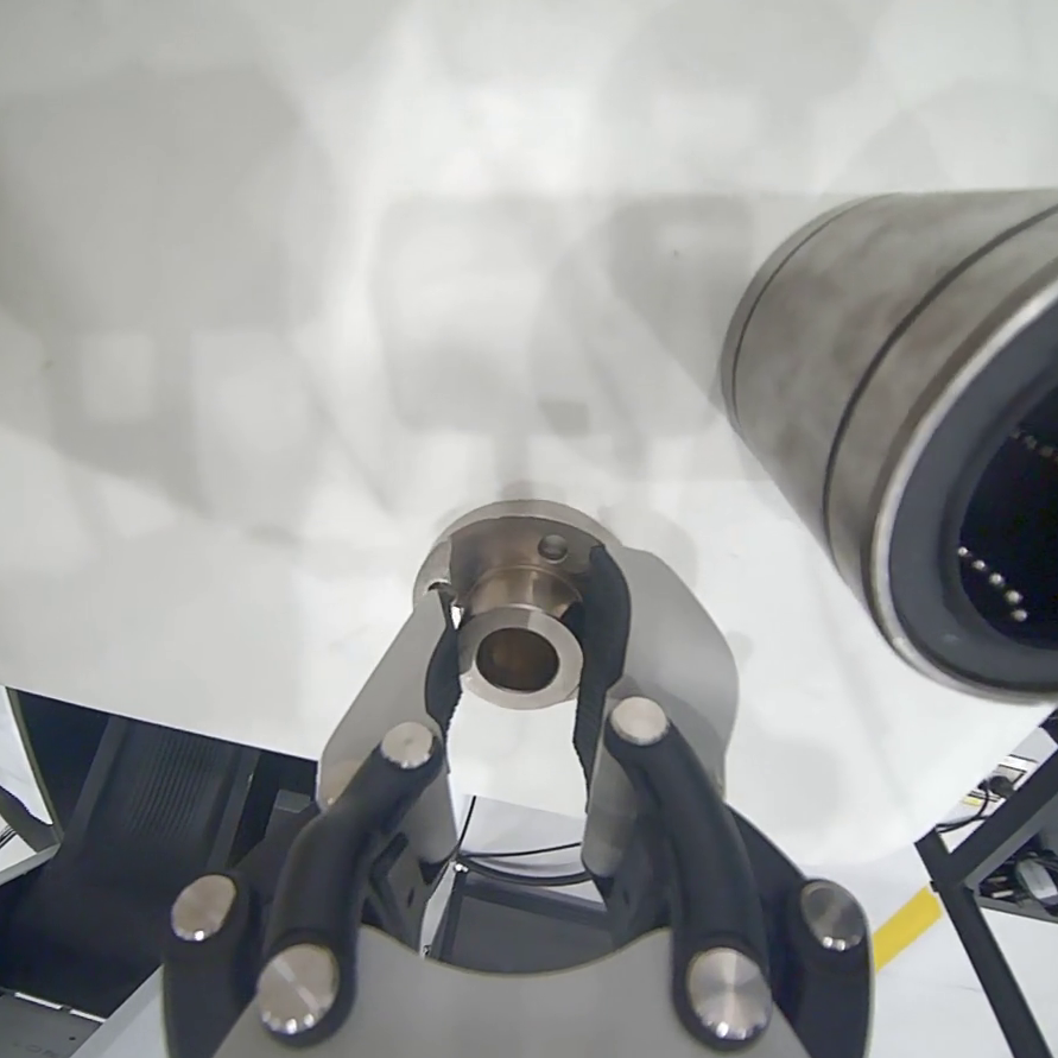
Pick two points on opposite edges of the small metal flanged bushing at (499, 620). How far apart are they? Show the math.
Real size: about 4.6 cm
Endpoints: (481, 696), (529, 501)
Size in pixels = sqrt((529 - 481)^2 + (696 - 501)^2) = 201 px
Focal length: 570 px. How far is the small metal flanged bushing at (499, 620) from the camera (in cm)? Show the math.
Distance = focal length * real size / size in pixels = 570 * 4.6 / 201 = 13.0 cm
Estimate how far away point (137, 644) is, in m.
0.17
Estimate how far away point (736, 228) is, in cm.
9.4
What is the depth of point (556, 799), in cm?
18.7
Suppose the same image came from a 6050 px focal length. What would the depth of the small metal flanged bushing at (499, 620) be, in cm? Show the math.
Distance = focal length * real size / size in pixels = 6050 * 4.6 / 201 = 138.5 cm
